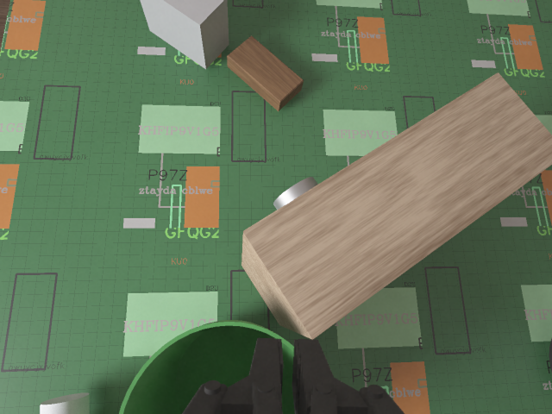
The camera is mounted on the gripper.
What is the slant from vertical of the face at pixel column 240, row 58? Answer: 89 degrees
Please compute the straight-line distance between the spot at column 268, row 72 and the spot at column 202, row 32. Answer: 0.069 m
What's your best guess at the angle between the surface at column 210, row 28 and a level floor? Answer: 90 degrees
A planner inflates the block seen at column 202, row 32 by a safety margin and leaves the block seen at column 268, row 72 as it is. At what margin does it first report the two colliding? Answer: 0.015 m
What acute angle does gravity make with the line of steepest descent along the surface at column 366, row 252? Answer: 90 degrees
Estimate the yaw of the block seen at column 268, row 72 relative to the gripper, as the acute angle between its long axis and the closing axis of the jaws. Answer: 41 degrees
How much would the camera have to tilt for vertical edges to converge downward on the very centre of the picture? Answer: 16 degrees
